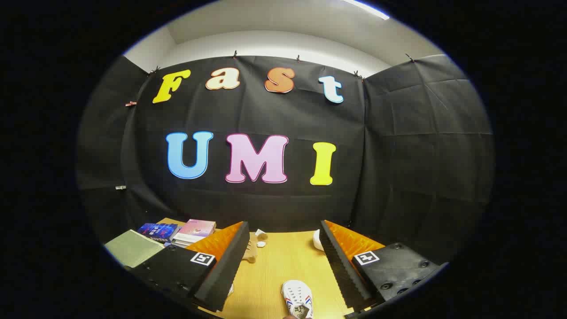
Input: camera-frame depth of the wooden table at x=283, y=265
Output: 44.4 cm
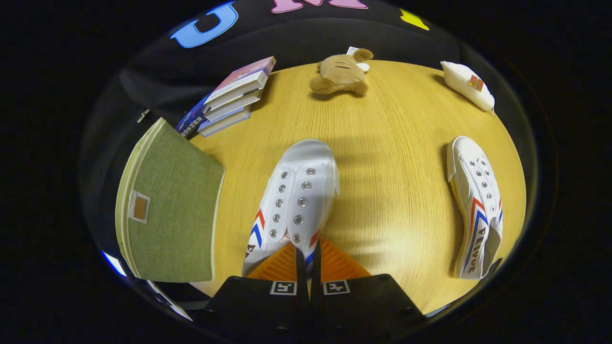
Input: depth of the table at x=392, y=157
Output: 20.1 cm
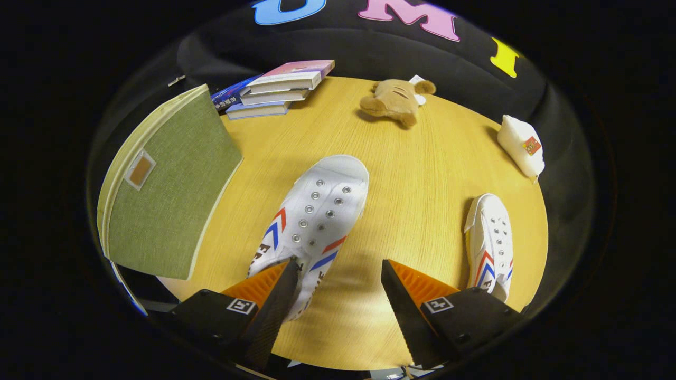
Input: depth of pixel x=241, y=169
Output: 26.2 cm
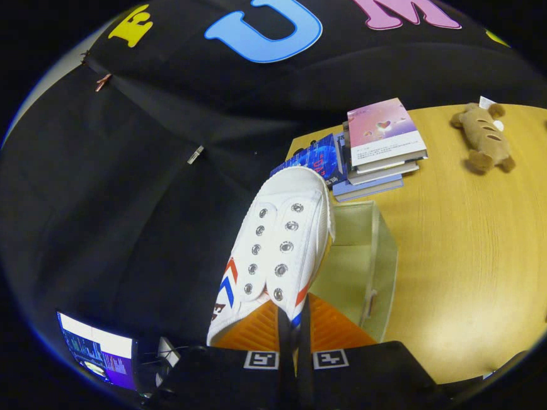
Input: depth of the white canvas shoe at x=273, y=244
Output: 14.4 cm
